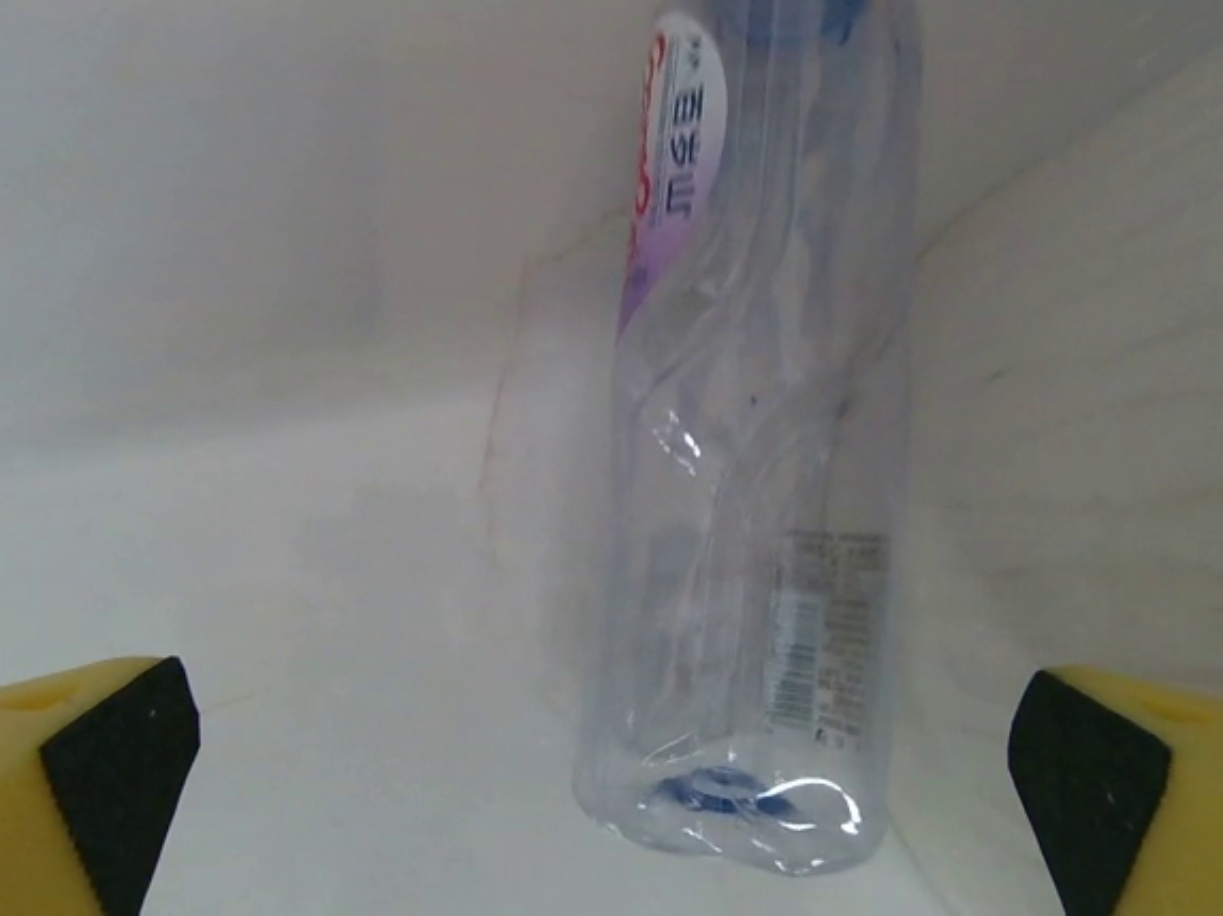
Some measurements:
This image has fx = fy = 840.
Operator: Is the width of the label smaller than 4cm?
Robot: Yes.
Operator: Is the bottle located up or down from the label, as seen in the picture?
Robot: down
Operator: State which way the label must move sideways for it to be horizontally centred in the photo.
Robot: left
